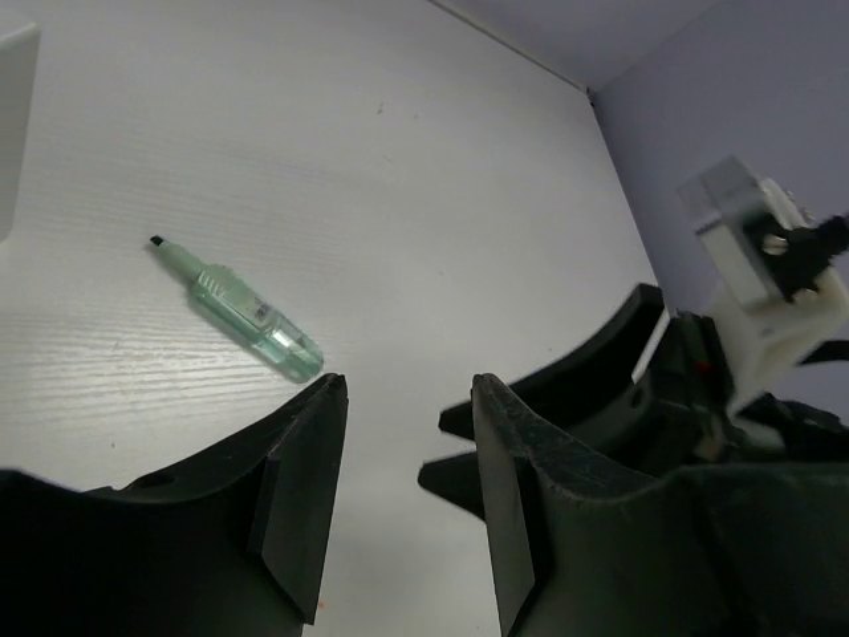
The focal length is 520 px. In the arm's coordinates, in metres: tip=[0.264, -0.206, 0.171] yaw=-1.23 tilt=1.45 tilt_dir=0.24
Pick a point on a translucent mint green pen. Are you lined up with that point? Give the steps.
Translucent mint green pen: pixel (219, 291)
Going straight down, the gripper lands at: (211, 484)
Gap right in the picture ≈ -0.019 m
Gap up in the picture ≈ 0.105 m
Picture right, in the arm's axes = (cos(yaw), sin(yaw)) = (cos(-1.23), sin(-1.23)) = (0.334, -0.942)
Picture up, in the arm's axes = (-sin(yaw), cos(yaw)) = (0.942, 0.334)
Move = gap right × picture right + gap up × picture up = -0.019 × (0.334, -0.942) + 0.105 × (0.942, 0.334) = (0.093, 0.053) m
New position = tip + move = (0.264, -0.206) + (0.093, 0.053) = (0.357, -0.153) m
Distance to move = √(0.093² + 0.053²) = 0.107 m
Lined up (within 0.02 m)? 0.107 ≥ 0.02, so no
